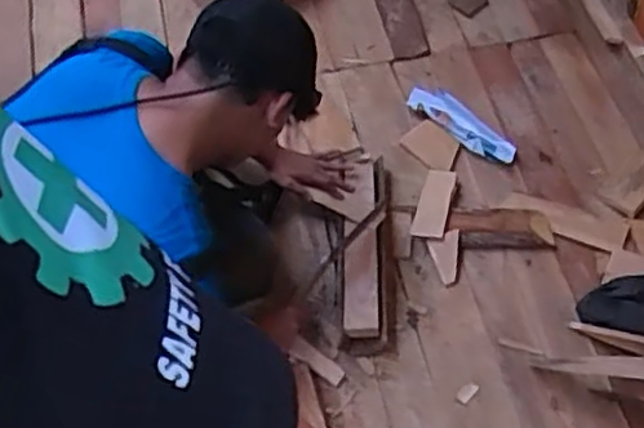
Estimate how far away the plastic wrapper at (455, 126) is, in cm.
175.1
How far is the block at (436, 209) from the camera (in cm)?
162.2
